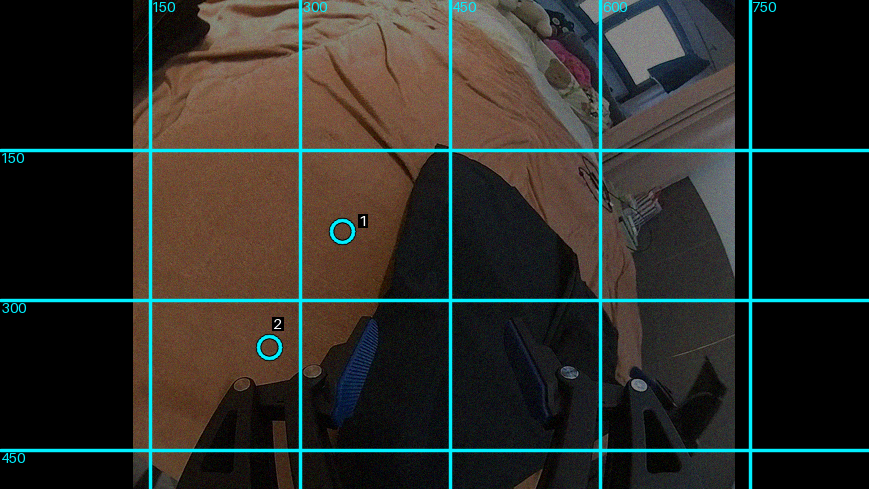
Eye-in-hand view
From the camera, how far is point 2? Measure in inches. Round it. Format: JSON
{"estimate_in": 4}
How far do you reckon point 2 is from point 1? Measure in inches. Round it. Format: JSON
{"estimate_in": 3}
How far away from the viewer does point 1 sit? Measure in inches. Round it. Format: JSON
{"estimate_in": 6}
